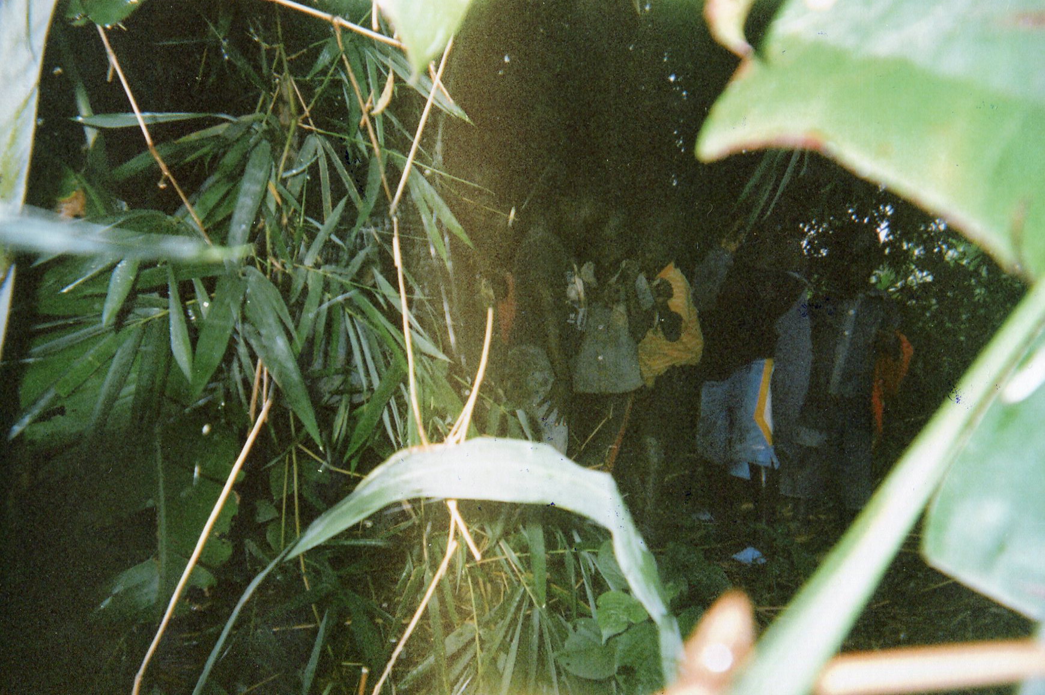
The camera's distance to the blue fabric seen at (736,422) is greater than its distance to the green leaf with curled edge seen at (498,483) by 181.6 centimetres.
The camera sees the yellow cloth at a depth of 231.1 centimetres.
From the viewpoint of this photo, the thin twig seen at (406,332) is 79.4 centimetres away.
Along the camera's viewing axis, the point at (75,97) is 90.9 centimetres out.
Measured from the camera, the point at (151,449) is 100.2 centimetres away.
